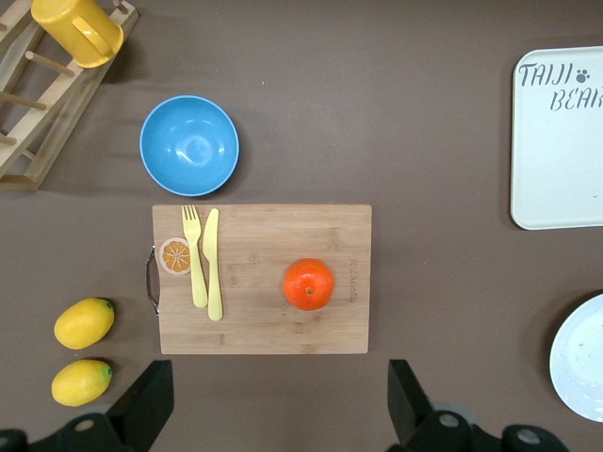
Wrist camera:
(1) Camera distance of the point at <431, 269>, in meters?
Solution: Around 0.578 meters.
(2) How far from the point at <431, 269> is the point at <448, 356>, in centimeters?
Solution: My estimate is 15.1 centimeters.
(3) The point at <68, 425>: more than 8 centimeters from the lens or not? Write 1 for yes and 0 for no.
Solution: 1
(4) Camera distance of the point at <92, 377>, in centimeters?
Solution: It's roughly 54.3 centimeters from the lens.
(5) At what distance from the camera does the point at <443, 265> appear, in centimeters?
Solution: 57.7 centimeters from the camera.
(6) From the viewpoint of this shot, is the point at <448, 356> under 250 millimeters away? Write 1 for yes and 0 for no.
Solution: 0
